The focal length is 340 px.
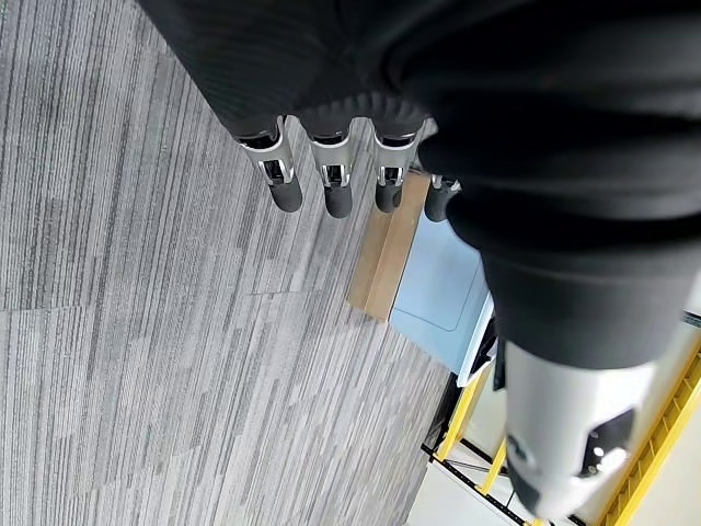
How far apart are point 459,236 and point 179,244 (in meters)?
0.634

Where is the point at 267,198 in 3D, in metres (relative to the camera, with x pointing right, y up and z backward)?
(-0.185, 0.171, -0.701)

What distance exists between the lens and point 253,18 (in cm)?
6.5

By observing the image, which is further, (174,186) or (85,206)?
(174,186)

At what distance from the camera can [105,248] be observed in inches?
20.83

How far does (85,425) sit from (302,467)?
78.9 centimetres

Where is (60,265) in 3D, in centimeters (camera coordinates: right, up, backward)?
(-43.1, 2.5, -49.8)

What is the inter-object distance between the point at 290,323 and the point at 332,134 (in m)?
0.806

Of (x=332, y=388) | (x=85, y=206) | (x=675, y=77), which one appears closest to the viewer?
(x=675, y=77)

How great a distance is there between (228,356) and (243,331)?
66mm

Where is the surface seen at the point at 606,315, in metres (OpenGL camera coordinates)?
(0.040, -0.005, -0.056)

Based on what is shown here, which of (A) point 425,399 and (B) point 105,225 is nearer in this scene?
(B) point 105,225

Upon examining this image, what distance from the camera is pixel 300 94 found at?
85mm

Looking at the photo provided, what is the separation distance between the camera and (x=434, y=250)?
2.932 ft

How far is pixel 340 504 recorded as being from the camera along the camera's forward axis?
1.625 meters

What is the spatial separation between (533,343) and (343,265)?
0.904 metres

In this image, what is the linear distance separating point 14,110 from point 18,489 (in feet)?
1.932

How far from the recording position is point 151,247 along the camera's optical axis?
57.6 cm

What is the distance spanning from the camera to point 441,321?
0.884 m

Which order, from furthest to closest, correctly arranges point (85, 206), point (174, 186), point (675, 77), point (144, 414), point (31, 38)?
point (144, 414) → point (174, 186) → point (85, 206) → point (31, 38) → point (675, 77)

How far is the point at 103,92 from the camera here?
453mm

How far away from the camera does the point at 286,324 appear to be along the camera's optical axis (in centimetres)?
88.5

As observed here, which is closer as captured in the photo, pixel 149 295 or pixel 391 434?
pixel 149 295
